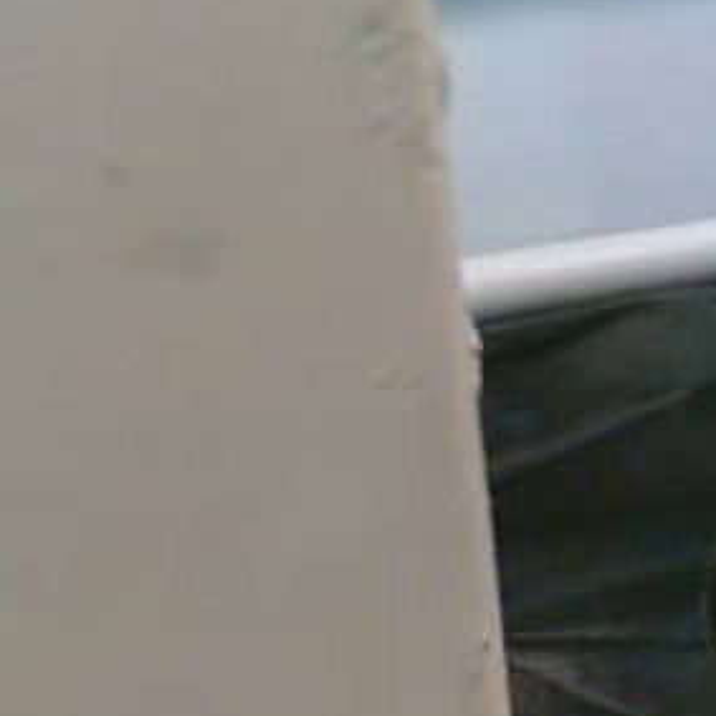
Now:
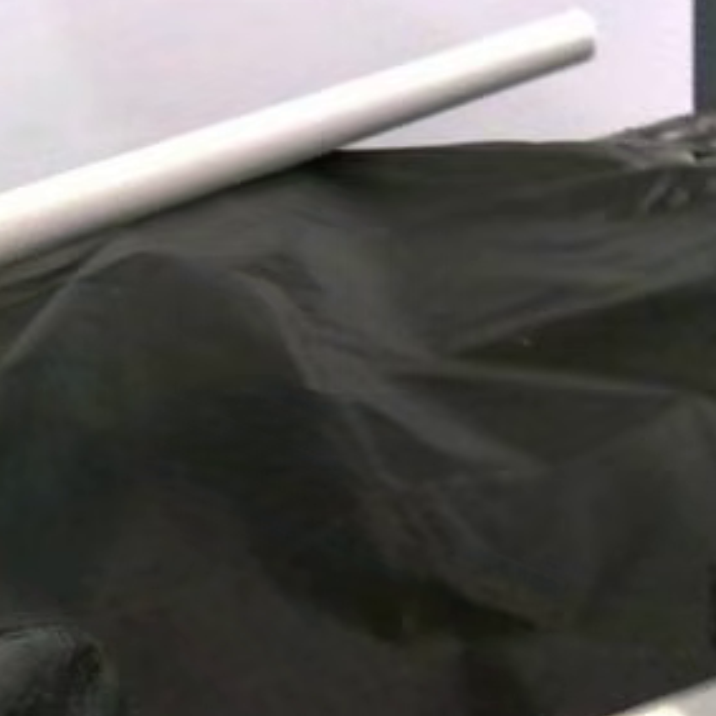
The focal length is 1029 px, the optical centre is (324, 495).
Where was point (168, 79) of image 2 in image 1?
[595, 191]
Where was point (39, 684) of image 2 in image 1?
on the gripper
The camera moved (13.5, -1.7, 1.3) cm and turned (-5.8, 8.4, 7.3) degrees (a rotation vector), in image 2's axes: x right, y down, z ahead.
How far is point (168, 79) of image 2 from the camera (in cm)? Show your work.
Same point in image 1: (595, 191)
Lens distortion: small
Corrected for the turn = (595, 191) rotated by (5.8, -8.4, -7.3) degrees = (398, 60)
Shift in x = 398 − 168 = 230 px
Pixels from centre = 398 − 324 = 74 px
Depth = (focal length × move right − pixels from centre × move ahead) / shift = (1029 × 13.5 − 74 × 1.3) / 230 = (13891.5 − 96.2) / 230 = 13795.3 / 230 = 60.0 cm
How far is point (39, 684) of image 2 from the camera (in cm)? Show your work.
Same point in image 1: it moves with the camera, so can't triangulate
Depth by eye ≈ 8.5 cm
